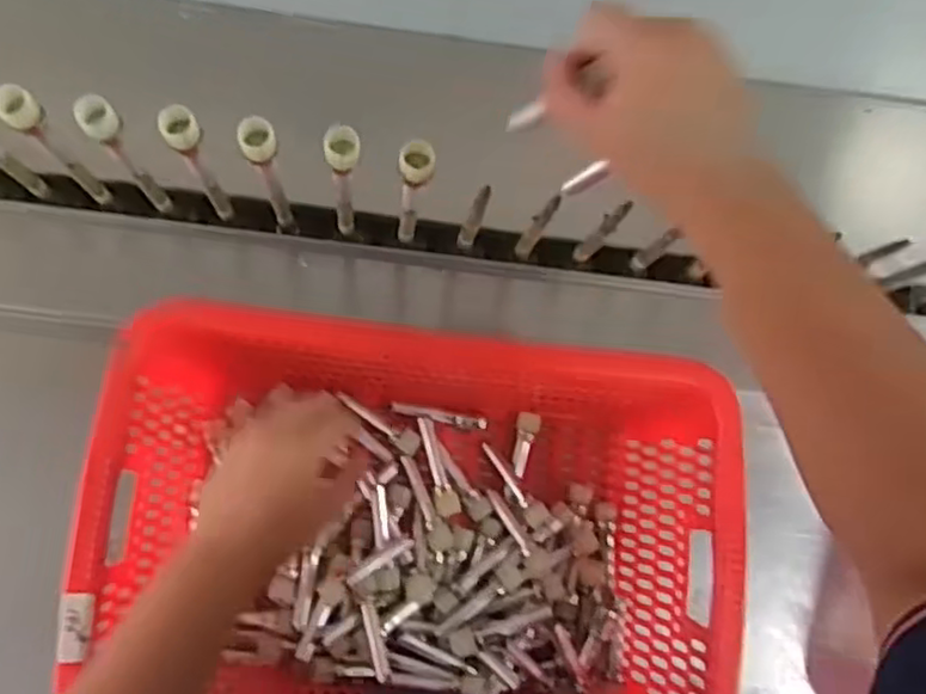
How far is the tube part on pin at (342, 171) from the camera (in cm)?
59.1
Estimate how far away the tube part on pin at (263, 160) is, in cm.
58.7
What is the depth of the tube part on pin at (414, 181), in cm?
59.0
